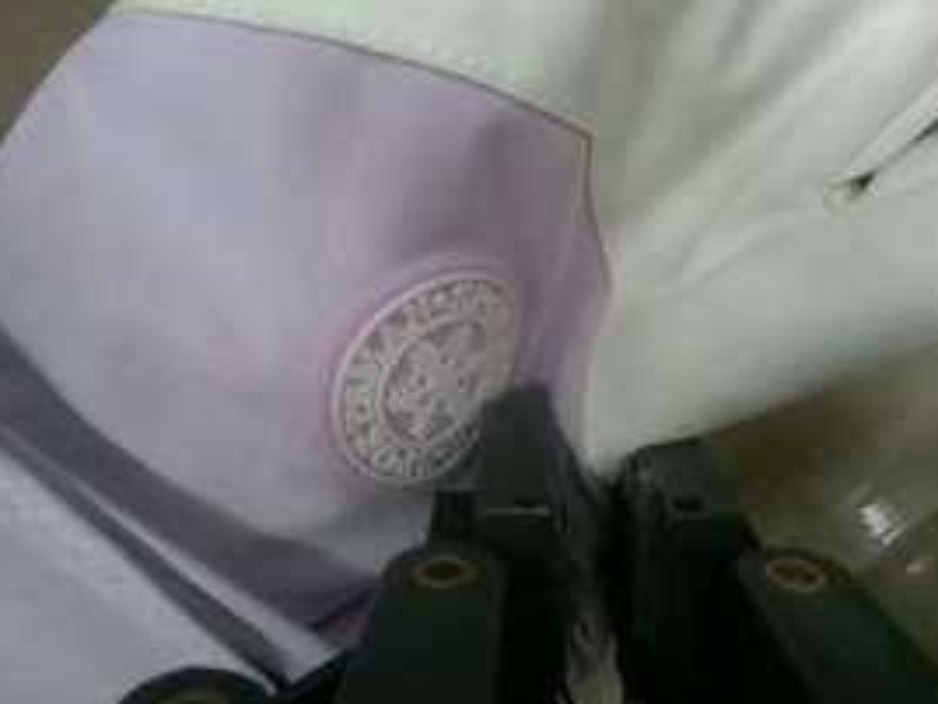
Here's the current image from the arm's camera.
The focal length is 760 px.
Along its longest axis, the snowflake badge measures 0.028 meters.
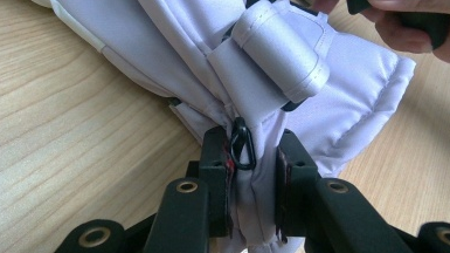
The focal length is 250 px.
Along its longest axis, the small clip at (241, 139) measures 0.017 meters.
